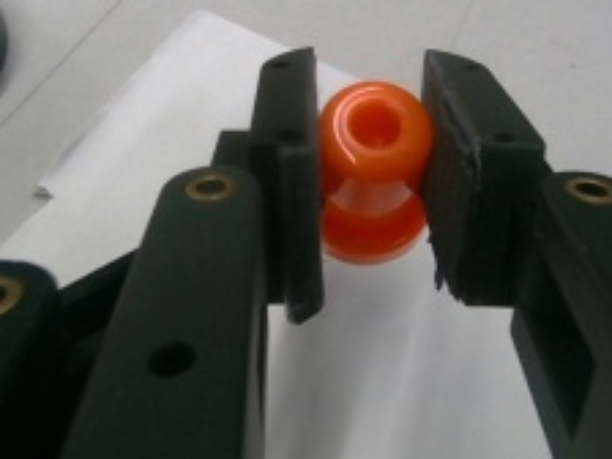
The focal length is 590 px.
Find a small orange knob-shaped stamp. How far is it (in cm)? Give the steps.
Location: (372, 118)
Endpoints: (375, 83), (375, 260)
Apparent span = 260 - 83 = 177 px
Physical span: about 3.1 cm
Depth = focal length * physical span / apparent span = 590 * 3.1 / 177 = 10.3 cm
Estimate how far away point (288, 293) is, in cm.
8.4
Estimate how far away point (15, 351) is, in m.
0.052
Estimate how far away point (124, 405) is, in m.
0.047
